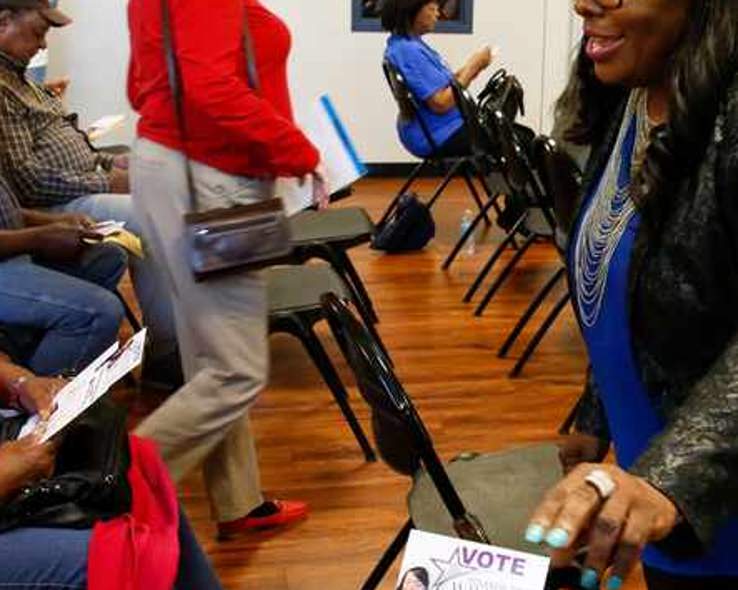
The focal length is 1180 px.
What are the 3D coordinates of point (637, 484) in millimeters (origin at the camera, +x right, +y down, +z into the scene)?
(225, 159, 1002)

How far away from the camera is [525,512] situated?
7.10ft

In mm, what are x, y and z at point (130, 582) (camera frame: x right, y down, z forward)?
(-359, 433, 1744)

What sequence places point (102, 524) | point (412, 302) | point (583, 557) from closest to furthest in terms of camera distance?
point (583, 557) → point (102, 524) → point (412, 302)

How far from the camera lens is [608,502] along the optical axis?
964 millimetres

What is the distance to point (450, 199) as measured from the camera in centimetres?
779

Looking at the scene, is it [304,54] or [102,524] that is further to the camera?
[304,54]

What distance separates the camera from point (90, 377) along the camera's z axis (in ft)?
6.57

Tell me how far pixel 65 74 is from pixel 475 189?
9.63 feet

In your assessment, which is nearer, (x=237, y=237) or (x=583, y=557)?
(x=583, y=557)

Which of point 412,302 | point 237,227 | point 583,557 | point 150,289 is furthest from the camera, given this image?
point 412,302

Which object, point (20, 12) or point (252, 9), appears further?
point (20, 12)

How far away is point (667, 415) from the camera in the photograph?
143 cm

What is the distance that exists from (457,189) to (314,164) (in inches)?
211

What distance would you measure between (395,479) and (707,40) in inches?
93.0

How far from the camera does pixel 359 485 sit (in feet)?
11.3

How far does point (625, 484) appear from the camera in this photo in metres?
0.99

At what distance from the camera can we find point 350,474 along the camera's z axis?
3.53 metres

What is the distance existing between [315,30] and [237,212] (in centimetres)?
580

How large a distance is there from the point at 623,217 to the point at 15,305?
2244mm

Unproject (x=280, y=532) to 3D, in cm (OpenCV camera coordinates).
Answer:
(-24, 64, 315)

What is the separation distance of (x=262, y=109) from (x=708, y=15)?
5.13 ft

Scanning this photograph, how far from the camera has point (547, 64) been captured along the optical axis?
29.1ft
